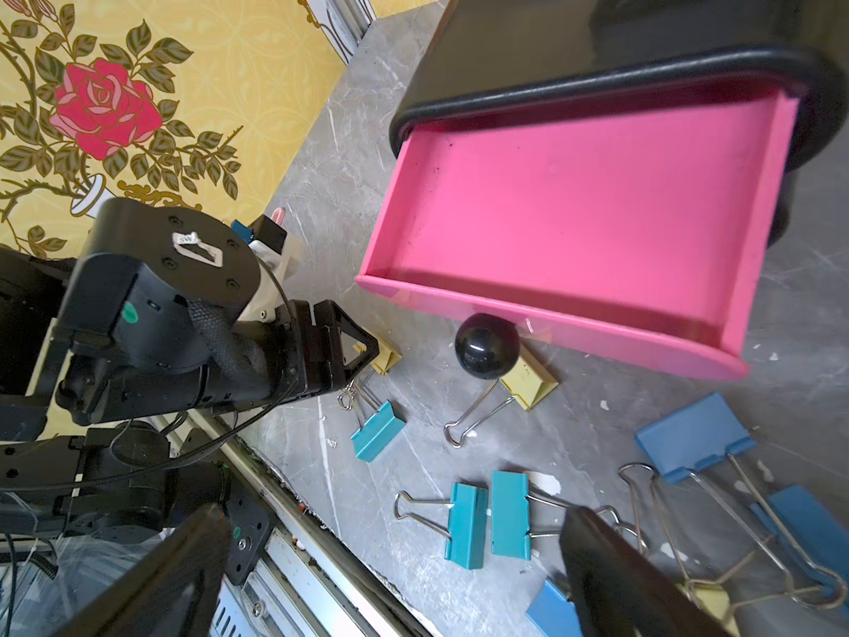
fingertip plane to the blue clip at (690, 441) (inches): 4.0
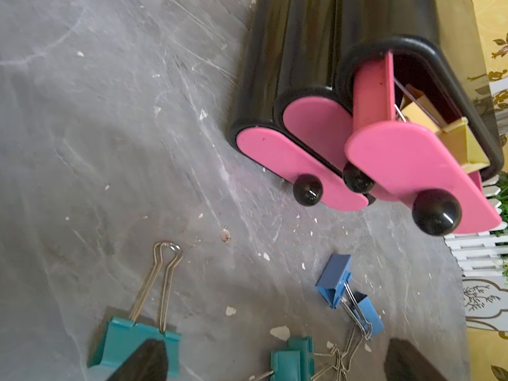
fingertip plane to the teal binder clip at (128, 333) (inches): 2.7
